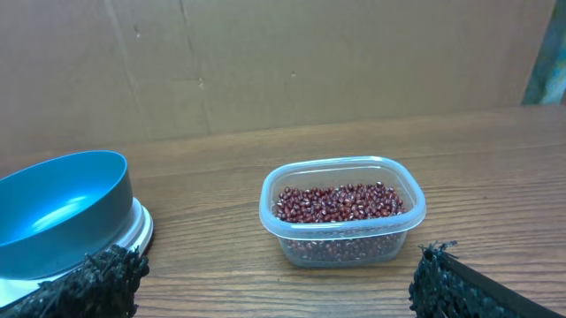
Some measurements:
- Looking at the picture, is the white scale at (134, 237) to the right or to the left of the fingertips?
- left
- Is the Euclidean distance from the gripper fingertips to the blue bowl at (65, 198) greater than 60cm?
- no
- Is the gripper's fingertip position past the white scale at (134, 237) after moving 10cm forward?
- no
